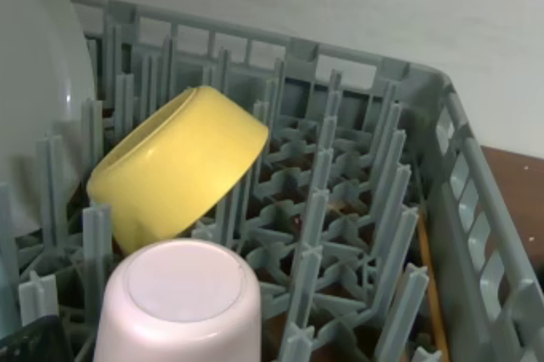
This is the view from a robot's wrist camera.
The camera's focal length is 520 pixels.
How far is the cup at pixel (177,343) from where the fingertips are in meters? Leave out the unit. 0.103
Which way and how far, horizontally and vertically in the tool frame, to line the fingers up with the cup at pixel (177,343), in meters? left: 0.051 / down: 0.065
